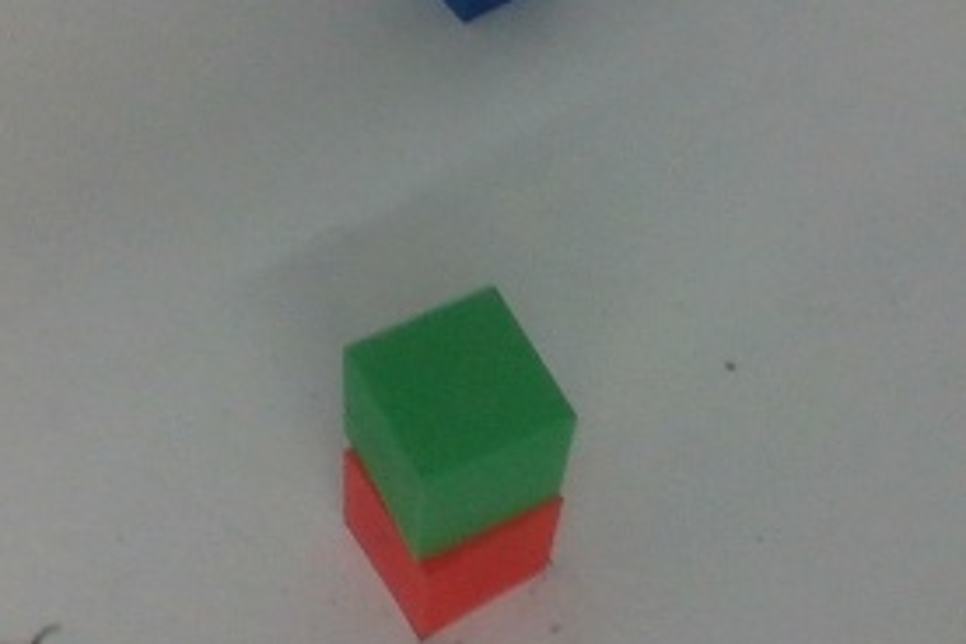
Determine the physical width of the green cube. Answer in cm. Roughly 6.0 centimeters.
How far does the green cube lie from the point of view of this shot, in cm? Roughly 43.3 centimeters.
